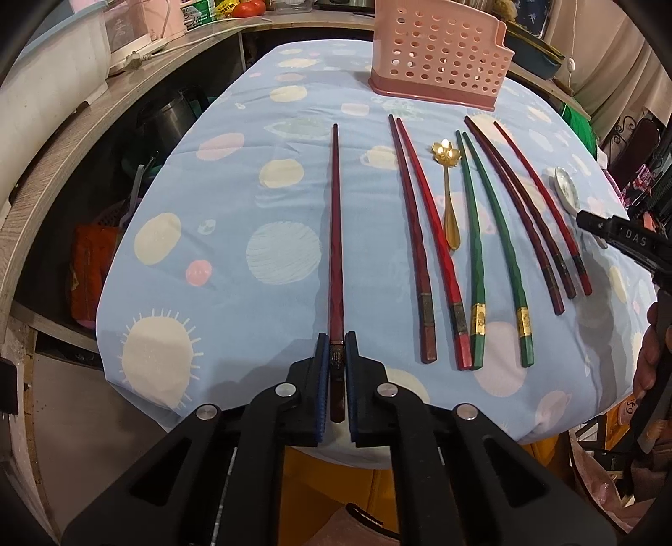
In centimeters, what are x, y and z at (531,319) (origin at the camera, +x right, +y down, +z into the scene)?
(13.6, 3.3, 14.1)

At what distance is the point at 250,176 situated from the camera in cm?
18.7

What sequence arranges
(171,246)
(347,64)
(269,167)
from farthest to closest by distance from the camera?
(347,64)
(269,167)
(171,246)

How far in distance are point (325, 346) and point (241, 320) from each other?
59 mm

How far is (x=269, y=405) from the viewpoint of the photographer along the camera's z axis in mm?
64

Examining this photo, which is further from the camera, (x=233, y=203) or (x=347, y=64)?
(x=347, y=64)

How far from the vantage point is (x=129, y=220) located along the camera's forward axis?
16.42 inches

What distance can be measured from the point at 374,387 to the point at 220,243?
0.442 feet

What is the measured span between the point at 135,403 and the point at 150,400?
0.027 m

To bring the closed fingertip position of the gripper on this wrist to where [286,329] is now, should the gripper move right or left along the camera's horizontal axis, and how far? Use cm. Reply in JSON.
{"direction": "left", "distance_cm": 2.7}

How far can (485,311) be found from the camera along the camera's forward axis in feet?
0.473

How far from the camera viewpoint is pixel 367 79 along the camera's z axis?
0.282m

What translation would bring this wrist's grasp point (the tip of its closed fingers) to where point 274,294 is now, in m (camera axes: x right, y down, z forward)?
(-0.036, -0.022, 0.016)

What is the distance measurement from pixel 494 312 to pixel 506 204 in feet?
0.350

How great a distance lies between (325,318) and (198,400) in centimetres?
8.8

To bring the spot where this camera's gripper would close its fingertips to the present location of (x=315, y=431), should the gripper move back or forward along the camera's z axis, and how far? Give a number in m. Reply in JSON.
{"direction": "back", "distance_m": 0.071}

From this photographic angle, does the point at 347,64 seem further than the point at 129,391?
Yes

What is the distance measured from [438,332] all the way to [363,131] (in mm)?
190

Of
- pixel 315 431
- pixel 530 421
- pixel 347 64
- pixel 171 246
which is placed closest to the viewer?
pixel 315 431

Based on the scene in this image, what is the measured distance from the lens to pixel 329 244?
16.2 cm

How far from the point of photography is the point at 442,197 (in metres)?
0.184

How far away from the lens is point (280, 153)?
20.0 cm

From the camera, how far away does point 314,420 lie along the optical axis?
0.064m

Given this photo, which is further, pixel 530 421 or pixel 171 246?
pixel 171 246

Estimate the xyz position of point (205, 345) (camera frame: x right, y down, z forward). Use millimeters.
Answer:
(-76, 42, 131)

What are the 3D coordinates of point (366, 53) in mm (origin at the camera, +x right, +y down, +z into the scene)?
(56, -414, 354)

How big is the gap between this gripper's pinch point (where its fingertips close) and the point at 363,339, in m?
0.016
